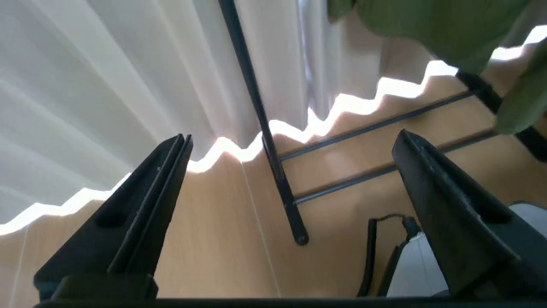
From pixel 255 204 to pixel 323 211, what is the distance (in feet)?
0.677

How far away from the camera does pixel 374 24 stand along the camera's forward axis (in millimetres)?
565

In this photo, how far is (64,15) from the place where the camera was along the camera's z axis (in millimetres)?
501

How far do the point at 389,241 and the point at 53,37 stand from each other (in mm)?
898

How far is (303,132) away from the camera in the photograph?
3.079 ft

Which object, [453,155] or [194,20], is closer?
[194,20]

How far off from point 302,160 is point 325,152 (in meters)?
0.076

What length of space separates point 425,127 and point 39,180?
121.9cm

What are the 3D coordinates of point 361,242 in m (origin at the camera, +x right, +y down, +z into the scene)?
(0.246, 0.240, 0.744)

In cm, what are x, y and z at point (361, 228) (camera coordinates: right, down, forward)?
(25.4, 20.5, 76.3)

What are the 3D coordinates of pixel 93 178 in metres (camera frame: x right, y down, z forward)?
(-0.583, 0.083, 0.917)

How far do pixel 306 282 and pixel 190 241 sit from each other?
1.176 feet

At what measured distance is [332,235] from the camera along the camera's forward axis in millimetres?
765

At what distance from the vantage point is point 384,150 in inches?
34.34

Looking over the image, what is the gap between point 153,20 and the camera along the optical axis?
560 millimetres

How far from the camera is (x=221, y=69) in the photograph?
26.48 inches

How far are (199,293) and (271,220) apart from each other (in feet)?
0.906

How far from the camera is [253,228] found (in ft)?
2.675

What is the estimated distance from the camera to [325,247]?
75.3 centimetres
